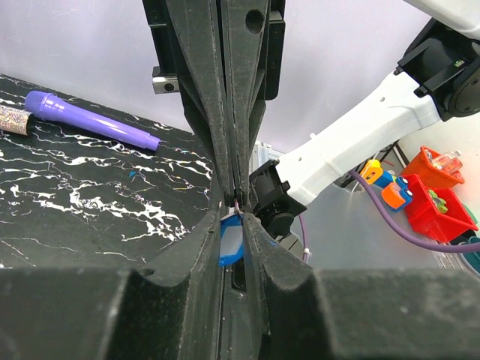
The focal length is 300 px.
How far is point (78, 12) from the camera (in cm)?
51.6
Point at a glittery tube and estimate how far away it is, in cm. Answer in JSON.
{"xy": [13, 119], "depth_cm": 46.5}
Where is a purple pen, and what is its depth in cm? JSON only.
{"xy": [49, 108], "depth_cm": 50.3}
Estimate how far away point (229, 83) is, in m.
0.130
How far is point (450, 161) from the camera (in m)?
2.161
